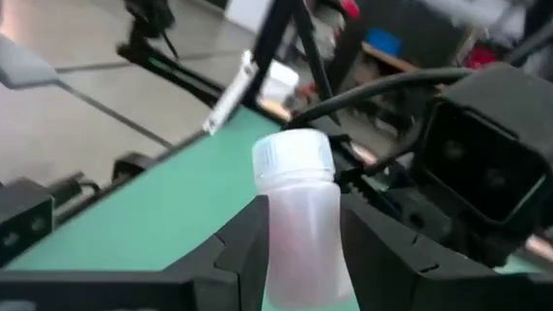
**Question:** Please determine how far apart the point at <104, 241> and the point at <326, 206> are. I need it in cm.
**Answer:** Best guess: 21.4 cm.

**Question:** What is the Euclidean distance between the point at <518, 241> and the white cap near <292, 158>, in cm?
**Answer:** roughly 10.7 cm

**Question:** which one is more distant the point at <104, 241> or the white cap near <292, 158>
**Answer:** the point at <104, 241>

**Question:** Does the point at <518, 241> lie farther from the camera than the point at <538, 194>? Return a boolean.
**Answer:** true

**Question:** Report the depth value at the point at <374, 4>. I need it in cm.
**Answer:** Its depth is about 370.0 cm.

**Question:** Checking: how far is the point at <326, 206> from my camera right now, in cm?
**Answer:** Its depth is about 10.8 cm.

